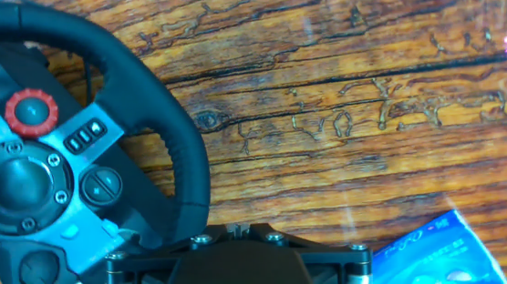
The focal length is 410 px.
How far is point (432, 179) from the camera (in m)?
0.419
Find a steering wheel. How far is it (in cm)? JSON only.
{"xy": [135, 106], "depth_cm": 33.3}
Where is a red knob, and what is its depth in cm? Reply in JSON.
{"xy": [32, 106], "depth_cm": 30.5}
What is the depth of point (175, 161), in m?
0.341
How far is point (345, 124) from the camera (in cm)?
41.6
